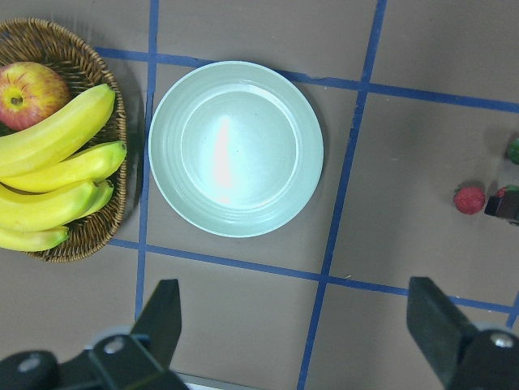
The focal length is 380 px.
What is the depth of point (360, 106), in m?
0.420
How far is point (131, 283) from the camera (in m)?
0.513
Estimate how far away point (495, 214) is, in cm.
35.1
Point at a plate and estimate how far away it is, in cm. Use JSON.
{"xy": [235, 145], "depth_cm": 43.9}
